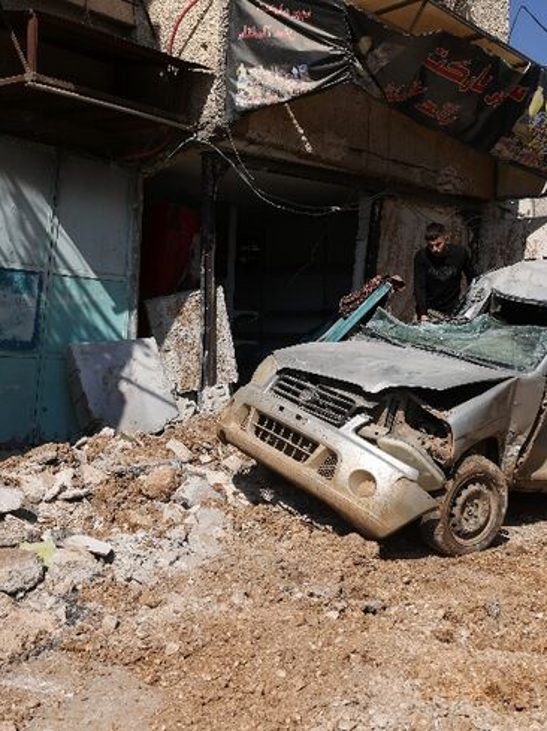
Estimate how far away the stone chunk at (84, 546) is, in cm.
522.9
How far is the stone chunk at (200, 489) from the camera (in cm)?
619.9
